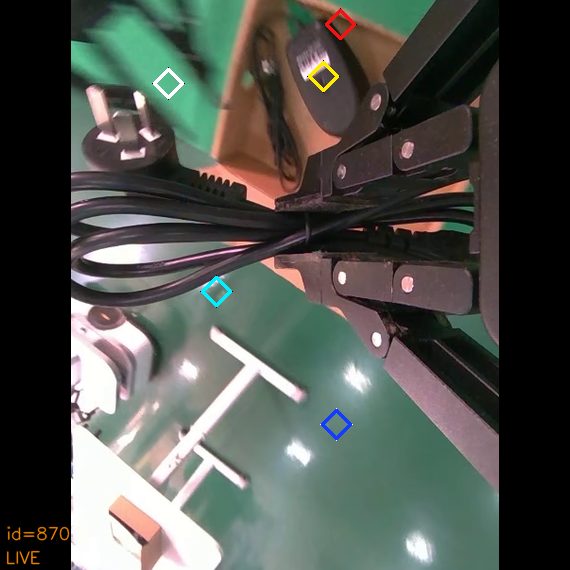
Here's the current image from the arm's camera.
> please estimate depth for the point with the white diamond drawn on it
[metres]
about 0.48 meters
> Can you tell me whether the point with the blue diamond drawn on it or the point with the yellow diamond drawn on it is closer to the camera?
the point with the yellow diamond drawn on it
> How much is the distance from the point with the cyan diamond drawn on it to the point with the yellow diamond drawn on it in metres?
about 1.49 meters
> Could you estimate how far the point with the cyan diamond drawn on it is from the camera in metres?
about 1.78 meters
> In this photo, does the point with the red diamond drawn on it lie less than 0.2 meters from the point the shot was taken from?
no
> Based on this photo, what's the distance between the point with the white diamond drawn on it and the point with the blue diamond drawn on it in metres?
about 1.58 meters
